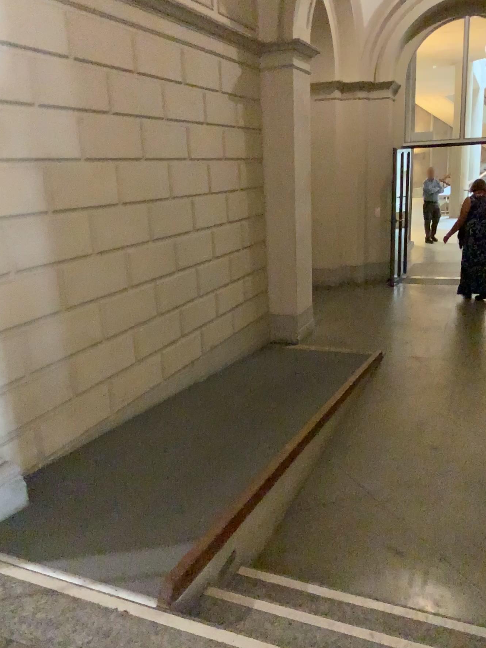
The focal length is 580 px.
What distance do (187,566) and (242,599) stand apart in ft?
0.88

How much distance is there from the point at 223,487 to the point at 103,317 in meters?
1.40

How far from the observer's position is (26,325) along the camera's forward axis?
3138mm

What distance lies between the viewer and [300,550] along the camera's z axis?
3009 mm

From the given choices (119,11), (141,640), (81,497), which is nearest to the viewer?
(141,640)

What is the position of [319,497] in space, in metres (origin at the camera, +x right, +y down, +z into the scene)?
(0.46, 1.04, 3.49)

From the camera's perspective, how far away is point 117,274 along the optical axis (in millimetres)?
3874

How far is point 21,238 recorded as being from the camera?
3.06 metres

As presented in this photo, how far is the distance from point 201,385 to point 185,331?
0.48 meters

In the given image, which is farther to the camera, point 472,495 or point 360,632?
point 472,495

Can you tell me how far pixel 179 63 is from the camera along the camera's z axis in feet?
14.6

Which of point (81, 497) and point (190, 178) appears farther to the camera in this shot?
point (190, 178)

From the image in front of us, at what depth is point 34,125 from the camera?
10.2ft

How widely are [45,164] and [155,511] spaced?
193 cm

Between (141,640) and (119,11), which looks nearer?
(141,640)

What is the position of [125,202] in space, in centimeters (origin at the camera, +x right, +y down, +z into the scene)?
(-79, -81, 391)

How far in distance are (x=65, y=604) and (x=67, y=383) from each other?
1.55m

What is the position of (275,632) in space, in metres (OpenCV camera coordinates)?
(0.12, 1.11, 2.10)

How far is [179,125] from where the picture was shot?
4506mm

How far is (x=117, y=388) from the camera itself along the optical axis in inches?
156

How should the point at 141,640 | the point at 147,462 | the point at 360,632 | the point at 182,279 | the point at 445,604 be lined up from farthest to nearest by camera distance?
1. the point at 182,279
2. the point at 147,462
3. the point at 445,604
4. the point at 360,632
5. the point at 141,640

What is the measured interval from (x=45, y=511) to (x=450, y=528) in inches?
83.1

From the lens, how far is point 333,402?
429 centimetres
